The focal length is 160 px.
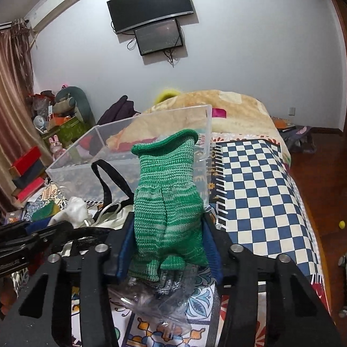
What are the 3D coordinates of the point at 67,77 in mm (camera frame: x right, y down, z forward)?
(-1228, -1137, 1395)

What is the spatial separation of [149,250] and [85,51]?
6.480ft

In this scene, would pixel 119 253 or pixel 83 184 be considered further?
pixel 83 184

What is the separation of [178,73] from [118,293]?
161.0cm

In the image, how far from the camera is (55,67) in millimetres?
1297

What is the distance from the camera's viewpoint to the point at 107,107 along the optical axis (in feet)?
5.350

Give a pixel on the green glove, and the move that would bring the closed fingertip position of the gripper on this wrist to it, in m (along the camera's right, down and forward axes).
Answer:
(169, 210), offset (0.001, -0.016, -0.028)

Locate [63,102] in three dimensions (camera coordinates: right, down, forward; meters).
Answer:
(-1.218, -0.803, 1.418)

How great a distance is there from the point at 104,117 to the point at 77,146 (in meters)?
0.755

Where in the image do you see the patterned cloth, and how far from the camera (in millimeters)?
[257, 187], 193 millimeters

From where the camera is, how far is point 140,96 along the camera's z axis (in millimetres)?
1524

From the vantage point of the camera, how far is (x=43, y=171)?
0.981 meters

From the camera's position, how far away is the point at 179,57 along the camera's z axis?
1235mm

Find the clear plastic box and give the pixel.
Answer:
[128, 149]

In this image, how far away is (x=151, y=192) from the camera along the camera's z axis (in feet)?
0.342

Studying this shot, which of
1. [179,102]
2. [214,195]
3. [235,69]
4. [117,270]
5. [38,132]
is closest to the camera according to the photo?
[117,270]

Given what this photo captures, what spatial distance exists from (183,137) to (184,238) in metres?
0.072

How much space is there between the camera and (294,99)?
1245 mm

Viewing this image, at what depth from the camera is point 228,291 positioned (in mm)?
110

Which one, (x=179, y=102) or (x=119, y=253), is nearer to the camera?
(x=119, y=253)
